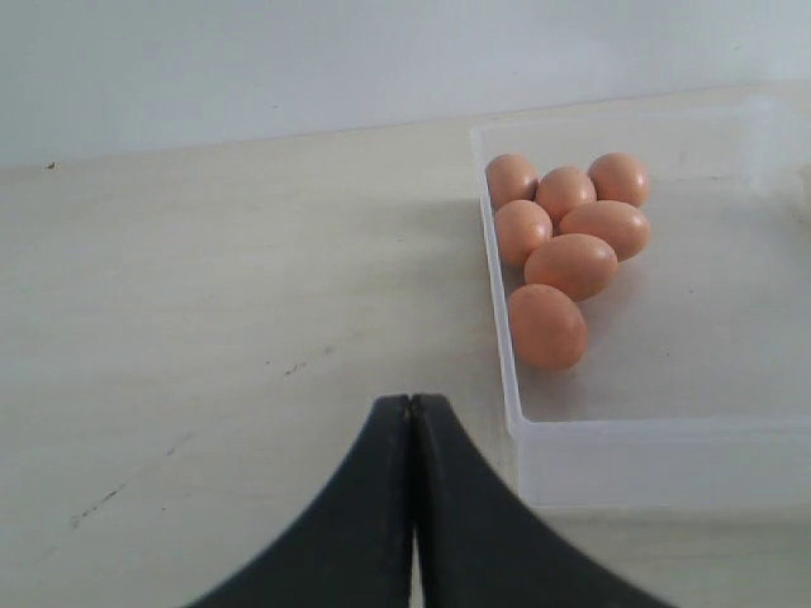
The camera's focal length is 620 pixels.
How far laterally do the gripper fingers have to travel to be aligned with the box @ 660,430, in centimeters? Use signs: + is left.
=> -9.6
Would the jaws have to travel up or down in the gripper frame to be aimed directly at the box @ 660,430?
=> down
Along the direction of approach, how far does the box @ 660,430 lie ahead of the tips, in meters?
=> 0.101
